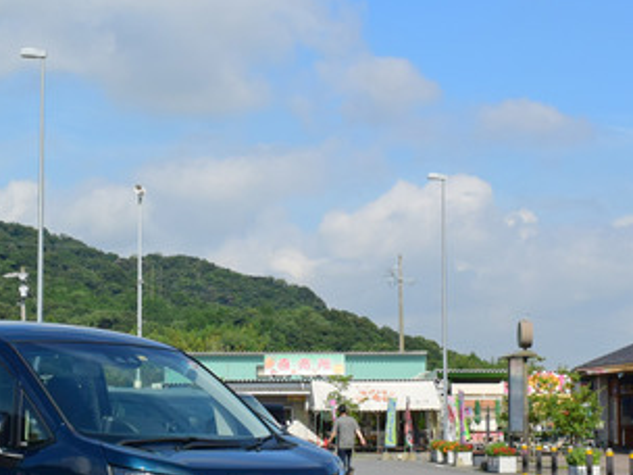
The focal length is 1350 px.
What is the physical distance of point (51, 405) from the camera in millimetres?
7063

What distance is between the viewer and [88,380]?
7.44 metres

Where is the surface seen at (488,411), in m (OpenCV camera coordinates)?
(6.85, 6.94, 53.91)

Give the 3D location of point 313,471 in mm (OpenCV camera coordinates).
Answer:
(-16, 1227, 7023)

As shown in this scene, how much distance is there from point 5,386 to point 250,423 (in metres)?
1.47

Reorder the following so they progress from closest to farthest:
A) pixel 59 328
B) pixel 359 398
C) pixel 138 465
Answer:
pixel 138 465 → pixel 59 328 → pixel 359 398

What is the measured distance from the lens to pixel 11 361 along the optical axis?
24.2ft

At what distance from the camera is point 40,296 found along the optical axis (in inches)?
1482

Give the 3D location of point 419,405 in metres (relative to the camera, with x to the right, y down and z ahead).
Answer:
(4.72, 7.69, 61.83)

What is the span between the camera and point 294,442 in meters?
7.61

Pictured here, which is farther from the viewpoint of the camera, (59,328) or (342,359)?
(342,359)

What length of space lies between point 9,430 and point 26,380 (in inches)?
13.3

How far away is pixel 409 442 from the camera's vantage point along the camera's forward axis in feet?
180

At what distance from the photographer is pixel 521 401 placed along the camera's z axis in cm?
3929

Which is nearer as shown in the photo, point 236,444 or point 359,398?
point 236,444

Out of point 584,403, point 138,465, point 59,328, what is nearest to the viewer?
point 138,465

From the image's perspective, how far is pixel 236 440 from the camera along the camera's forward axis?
7332 millimetres

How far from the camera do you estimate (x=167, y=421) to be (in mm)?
7387

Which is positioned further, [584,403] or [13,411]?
[584,403]

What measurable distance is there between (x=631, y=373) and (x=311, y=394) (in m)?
16.5

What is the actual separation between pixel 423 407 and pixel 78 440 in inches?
2194

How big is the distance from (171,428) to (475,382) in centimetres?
7317

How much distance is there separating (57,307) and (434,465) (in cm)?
3189
